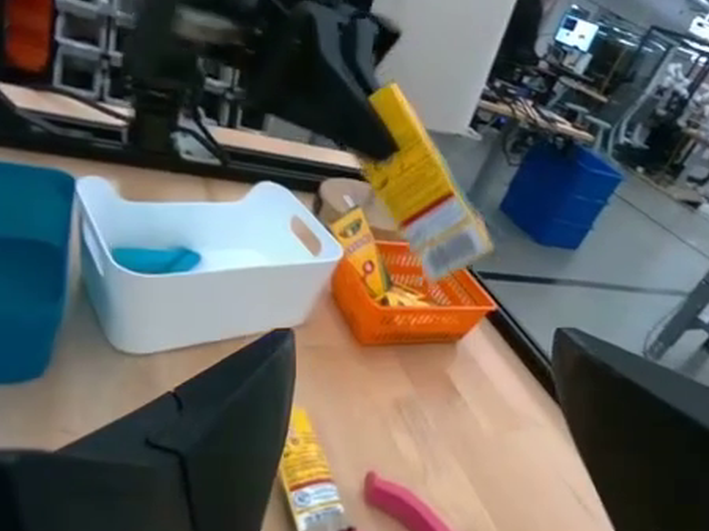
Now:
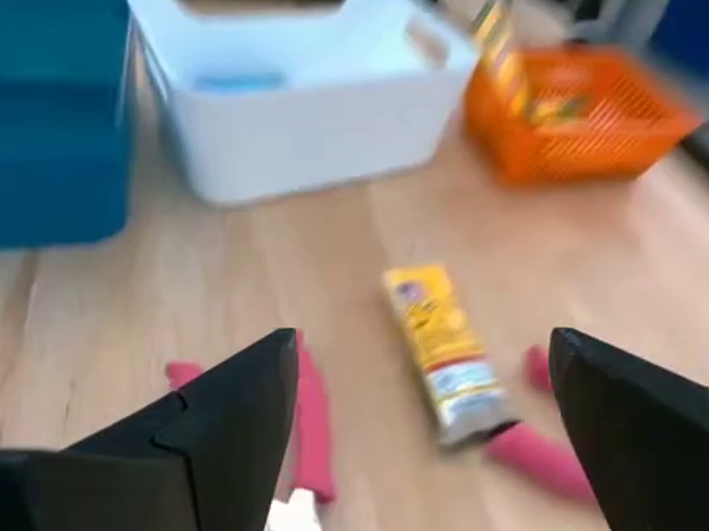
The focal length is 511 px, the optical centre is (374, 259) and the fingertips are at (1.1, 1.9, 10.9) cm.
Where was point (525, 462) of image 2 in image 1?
out of view
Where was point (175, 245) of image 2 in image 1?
[89, 384]
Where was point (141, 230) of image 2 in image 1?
[59, 371]
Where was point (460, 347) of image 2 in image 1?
[315, 472]
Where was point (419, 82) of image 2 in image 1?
[297, 271]
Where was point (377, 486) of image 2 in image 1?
out of view
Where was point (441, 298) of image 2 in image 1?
[303, 435]
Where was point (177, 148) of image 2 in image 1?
[100, 305]
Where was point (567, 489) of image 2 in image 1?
out of view
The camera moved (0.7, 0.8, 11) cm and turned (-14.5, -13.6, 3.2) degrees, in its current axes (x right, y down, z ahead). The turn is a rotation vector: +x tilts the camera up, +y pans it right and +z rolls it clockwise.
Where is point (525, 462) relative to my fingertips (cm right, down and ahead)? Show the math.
Same point in image 1: out of view, so can't triangulate
Depth: about 22.0 cm
Right of the camera = (x - centre x) * depth / focal length = (525 - 374) * 22.0 / 511 = 6.5 cm
Down from the camera = (y - centre y) * depth / focal length = (462 - 259) * 22.0 / 511 = 8.7 cm
From the fingertips = (right, down, depth) - fingertips = (6.5, 8.7, 22.0) - (1.1, 1.9, 10.9) = (5.4, 6.8, 11.1) cm
Between the fingers? no
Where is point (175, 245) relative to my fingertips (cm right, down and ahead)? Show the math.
Same point in image 1: (89, 384)
Lens distortion: small
Corrected for the turn = (89, 384) rotated by (14.5, 13.6, -3.2) degrees = (241, 257)
Parallax in x = 241 - 175 = 66 px
Pixels from centre = 241 - 374 = -133 px
Depth = (focal length * move right - pixels from centre * move ahead) / parallax = (511 * 0.7 - (-133) * 11) / 66 = (357.7 - (-1463)) / 66 = 1820.7 / 66 = 27.6 cm
Right of the camera = (x - centre x) * depth / focal length = (175 - 374) * 27.6 / 511 = -10.7 cm
Down from the camera = (y - centre y) * depth / focal length = (245 - 259) * 27.6 / 511 = -0.8 cm
From the fingertips = (right, down, depth) - fingertips = (-10.7, -0.8, 27.6) - (1.1, 1.9, 10.9) = (-11.8, -2.7, 16.7) cm
Between the fingers? no
